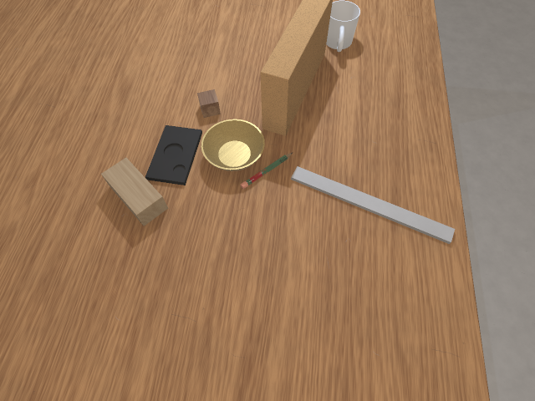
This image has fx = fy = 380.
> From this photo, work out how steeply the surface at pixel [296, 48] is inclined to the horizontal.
0°.
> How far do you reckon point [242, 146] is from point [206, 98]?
12.2 cm.
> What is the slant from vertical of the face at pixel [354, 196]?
89°.
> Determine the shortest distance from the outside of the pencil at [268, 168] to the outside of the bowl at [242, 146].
1.8 cm.
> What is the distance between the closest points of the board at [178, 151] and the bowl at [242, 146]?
2.5 cm.
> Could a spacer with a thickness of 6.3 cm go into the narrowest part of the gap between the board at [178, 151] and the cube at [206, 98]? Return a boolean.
False
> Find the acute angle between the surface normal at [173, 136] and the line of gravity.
0°.
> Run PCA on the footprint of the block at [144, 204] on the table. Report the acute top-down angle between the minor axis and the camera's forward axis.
47°.
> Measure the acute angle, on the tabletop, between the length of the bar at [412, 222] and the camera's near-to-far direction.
63°.
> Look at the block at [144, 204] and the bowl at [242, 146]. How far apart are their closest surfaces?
10.0 cm.
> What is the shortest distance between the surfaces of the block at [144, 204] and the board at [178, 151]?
0.5 cm.
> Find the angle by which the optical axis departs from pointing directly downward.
30°.
